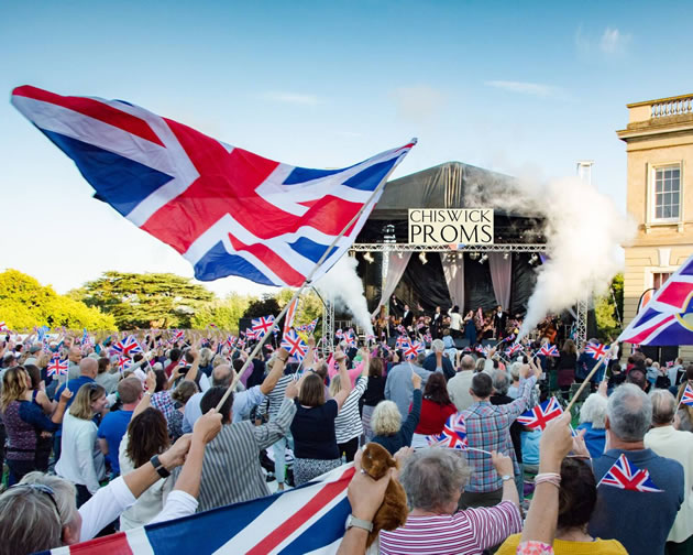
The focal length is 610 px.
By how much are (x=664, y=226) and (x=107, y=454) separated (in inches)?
789

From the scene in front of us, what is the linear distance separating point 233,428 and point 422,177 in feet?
60.3

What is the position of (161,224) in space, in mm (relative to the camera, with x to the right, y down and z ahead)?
(-1073, -309, 3535)

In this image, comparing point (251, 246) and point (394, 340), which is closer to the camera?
point (251, 246)

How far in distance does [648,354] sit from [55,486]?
55.4 ft

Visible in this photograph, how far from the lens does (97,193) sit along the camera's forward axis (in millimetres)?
3406

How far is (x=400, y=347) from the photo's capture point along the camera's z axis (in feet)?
35.3

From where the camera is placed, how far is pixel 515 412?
15.1 ft

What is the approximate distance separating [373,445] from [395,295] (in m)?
21.7

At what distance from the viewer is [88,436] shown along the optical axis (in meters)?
4.32

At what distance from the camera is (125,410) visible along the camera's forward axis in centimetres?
433

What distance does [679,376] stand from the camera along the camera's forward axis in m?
10.9

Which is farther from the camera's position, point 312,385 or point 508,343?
point 508,343

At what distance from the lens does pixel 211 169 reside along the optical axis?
3.72 meters

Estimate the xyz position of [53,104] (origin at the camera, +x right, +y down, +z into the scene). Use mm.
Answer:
(-1538, -909, 3205)

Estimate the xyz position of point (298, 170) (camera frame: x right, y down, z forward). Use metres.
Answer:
(-0.31, -0.70, 3.98)

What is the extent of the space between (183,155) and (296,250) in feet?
2.87

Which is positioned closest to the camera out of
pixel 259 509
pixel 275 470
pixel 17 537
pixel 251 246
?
pixel 17 537

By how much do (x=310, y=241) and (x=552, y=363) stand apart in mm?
11407

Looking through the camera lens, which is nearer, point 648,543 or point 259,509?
point 259,509

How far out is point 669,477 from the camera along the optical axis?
275cm

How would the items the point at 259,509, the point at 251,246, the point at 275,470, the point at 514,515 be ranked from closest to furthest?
the point at 259,509, the point at 514,515, the point at 251,246, the point at 275,470

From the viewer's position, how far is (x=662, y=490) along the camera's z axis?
2.71 metres
